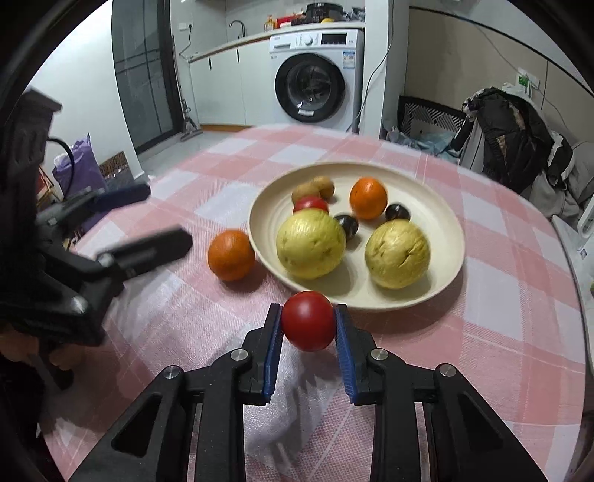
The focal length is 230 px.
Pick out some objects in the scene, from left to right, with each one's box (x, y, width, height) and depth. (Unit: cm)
- orange fruit: [207, 230, 48, 51]; 15.7 cm
- beige plate: [248, 162, 217, 149]; 17.0 cm
- small brown fruit: [291, 182, 30, 23]; 21.6 cm
- small brown fruit: [312, 176, 23, 24]; 23.1 cm
- dark purple grape: [335, 215, 24, 26]; 18.8 cm
- orange fruit: [349, 178, 39, 42]; 19.7 cm
- dark purple grape: [385, 204, 26, 17]; 20.1 cm
- black plastic basket: [398, 96, 68, 41]; 129.3 cm

